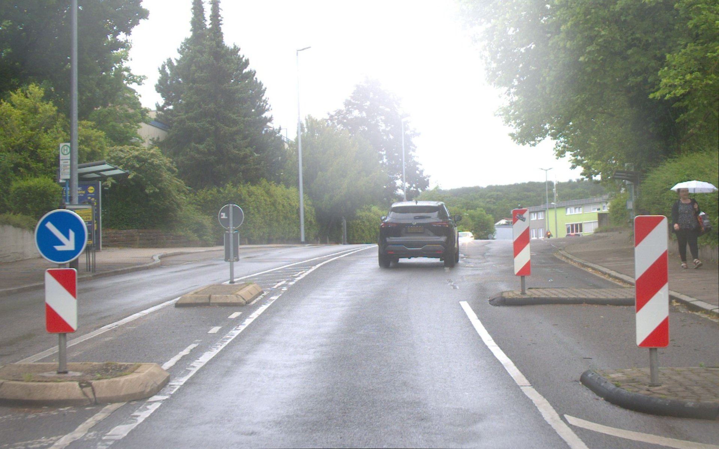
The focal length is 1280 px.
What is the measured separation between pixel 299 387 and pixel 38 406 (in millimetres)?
2079

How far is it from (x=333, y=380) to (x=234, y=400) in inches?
46.8

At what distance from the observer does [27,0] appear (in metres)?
29.9

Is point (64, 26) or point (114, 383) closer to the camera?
point (114, 383)

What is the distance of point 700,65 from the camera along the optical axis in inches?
1313

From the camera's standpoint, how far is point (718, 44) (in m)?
33.2

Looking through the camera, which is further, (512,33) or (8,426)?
(512,33)

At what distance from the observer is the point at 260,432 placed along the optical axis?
33.0 ft

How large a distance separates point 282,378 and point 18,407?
6.93 ft

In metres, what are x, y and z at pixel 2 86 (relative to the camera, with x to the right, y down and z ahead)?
(-8.65, -3.23, 31.34)

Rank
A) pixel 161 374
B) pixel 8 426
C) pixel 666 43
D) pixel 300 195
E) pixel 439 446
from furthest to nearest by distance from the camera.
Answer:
pixel 300 195, pixel 666 43, pixel 161 374, pixel 8 426, pixel 439 446

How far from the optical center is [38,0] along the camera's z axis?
27879 millimetres

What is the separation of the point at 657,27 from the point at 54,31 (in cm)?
1846

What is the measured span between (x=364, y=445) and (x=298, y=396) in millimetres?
2093

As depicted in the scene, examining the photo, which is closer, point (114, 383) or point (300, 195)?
point (114, 383)

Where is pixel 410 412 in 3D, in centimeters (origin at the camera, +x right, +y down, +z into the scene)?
(39, 141, 945)

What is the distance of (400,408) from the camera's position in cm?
976

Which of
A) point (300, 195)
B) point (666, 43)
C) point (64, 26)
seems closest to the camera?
point (64, 26)

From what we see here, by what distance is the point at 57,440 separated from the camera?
8.27 meters

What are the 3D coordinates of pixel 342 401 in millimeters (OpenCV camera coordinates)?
(-112, 1405, 9975)

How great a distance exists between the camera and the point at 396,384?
10899 mm

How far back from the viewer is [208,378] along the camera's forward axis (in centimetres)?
1031

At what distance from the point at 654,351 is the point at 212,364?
4134mm
